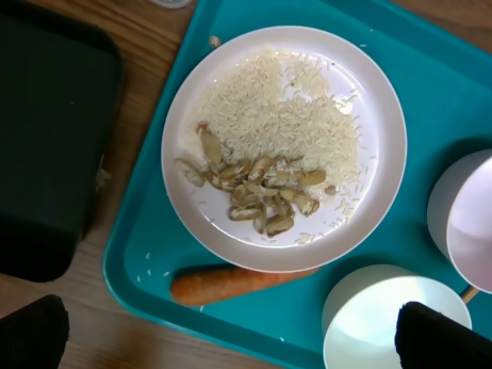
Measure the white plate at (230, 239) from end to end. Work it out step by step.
Real size ≈ 18.6 cm
Edge pixels: (284, 27), (284, 271)
Size in the image = 271 - 27 = 244 px
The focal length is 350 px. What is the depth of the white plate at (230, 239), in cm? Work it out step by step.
Depth = focal length * real size / size in the image = 350 * 18.6 / 244 = 26.7 cm
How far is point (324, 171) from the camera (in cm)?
27.2
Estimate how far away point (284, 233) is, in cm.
28.9
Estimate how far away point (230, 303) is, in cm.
30.8
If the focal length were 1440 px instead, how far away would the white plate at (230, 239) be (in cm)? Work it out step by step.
Depth = focal length * real size / size in the image = 1440 * 18.6 / 244 = 109.8 cm
